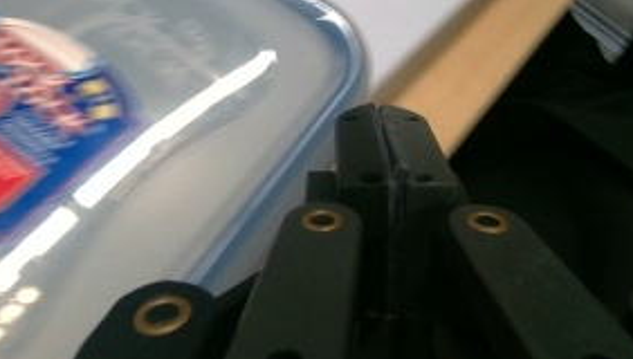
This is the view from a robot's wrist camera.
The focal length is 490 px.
- Is the distance from the camera to point (301, 41) greater than the distance to point (470, 10)? Answer yes or no.
- no
- Is the distance from the camera to point (400, 290) greater than the distance to point (234, 63)? Answer yes or no.
- no
- Is the distance from the camera to point (185, 299) greater than the distance to point (292, 61)? Answer yes or no.
- no
